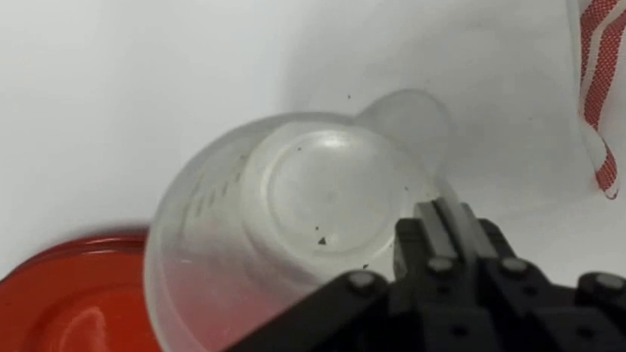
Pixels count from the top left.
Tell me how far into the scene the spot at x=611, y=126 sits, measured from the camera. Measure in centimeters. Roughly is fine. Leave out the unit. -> 29
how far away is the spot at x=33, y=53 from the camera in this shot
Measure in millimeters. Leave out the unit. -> 296
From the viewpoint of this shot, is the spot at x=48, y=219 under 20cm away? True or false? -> False
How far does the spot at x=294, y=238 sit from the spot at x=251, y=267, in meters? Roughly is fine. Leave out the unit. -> 0.02
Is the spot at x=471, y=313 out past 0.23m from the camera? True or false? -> False
